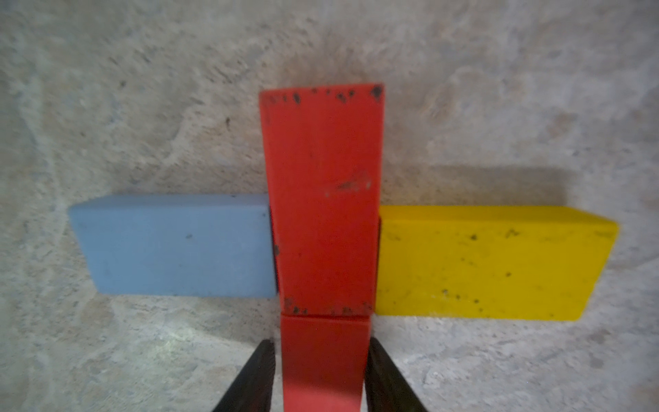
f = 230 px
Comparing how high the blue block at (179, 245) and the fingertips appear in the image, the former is higher.
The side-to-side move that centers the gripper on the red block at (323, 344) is 0.1 cm to the right.
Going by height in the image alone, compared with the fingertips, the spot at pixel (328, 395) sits lower.
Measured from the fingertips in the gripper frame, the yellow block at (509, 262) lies 5.2 cm to the right, 4.9 cm up and 1.1 cm back.
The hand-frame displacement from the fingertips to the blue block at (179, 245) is 4.1 cm to the left, 5.0 cm up and 0.6 cm back.
